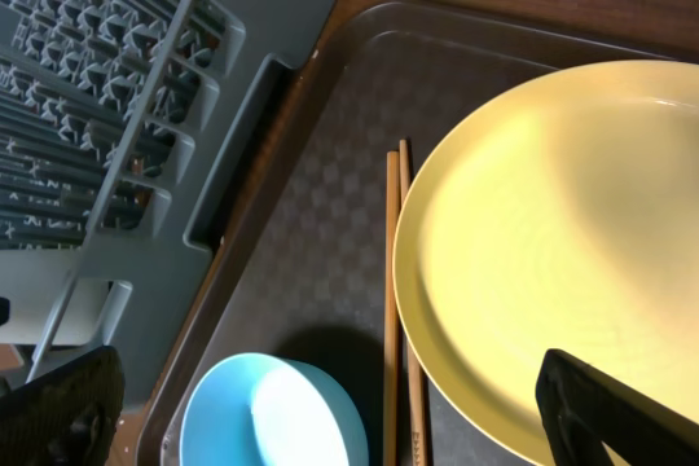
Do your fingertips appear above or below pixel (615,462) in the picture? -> above
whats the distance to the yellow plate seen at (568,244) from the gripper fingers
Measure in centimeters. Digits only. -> 16.8
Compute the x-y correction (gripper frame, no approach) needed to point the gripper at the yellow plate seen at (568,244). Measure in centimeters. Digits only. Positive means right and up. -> 12.0, -2.1
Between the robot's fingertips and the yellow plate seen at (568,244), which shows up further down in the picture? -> the robot's fingertips
